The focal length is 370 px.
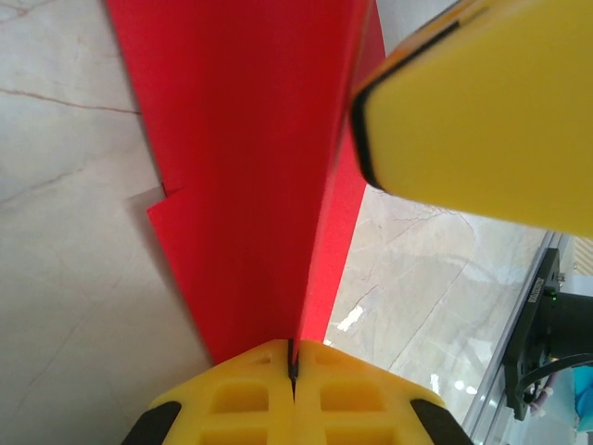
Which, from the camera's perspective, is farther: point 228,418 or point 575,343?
point 575,343

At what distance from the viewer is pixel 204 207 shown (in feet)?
0.251

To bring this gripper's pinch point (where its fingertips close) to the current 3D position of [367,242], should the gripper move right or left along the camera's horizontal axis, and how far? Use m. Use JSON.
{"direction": "right", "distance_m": 0.026}

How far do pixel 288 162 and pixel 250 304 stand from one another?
1.32 inches

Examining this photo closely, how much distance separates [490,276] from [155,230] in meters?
0.242

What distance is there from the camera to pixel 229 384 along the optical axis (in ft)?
0.227

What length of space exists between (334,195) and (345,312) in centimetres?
4.2

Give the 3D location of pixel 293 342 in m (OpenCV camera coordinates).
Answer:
(0.000, 0.028, 0.085)

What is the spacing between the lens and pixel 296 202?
0.275 ft

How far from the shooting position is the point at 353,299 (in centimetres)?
12.5

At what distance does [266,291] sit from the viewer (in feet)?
0.278

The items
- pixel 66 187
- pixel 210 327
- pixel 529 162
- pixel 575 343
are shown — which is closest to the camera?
pixel 529 162

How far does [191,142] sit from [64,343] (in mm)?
43

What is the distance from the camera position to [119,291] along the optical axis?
0.220ft

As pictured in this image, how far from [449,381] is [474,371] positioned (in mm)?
46

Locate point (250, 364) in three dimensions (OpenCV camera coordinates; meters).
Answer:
(-0.008, 0.029, 0.076)

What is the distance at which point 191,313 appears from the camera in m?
0.078

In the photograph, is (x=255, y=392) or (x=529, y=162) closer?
(x=529, y=162)

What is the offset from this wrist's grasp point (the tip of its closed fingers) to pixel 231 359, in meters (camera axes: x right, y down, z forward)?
(-0.014, -0.006, -0.015)

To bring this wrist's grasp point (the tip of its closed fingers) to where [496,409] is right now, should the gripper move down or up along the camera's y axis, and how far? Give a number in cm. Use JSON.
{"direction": "down", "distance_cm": 10.7}

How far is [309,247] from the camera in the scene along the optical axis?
87mm

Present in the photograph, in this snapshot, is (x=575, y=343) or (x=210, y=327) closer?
(x=210, y=327)

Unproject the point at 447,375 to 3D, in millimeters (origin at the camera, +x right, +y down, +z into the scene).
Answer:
(85, 83, 196)

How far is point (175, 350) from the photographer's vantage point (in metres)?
0.076

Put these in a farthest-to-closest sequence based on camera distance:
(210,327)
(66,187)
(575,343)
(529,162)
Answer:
1. (575,343)
2. (210,327)
3. (66,187)
4. (529,162)

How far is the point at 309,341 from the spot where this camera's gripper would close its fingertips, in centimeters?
1.0
